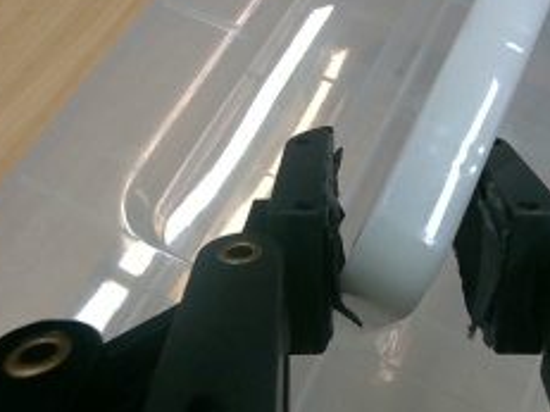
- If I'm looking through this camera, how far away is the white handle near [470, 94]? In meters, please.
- 0.092 meters
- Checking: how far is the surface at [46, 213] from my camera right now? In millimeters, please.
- 347 millimeters
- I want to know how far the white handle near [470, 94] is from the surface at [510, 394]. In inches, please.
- 8.6 inches
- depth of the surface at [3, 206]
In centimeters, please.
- 35.5 centimeters
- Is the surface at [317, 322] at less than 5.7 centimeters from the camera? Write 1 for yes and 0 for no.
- 0
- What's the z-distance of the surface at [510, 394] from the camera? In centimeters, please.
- 25.6 centimeters
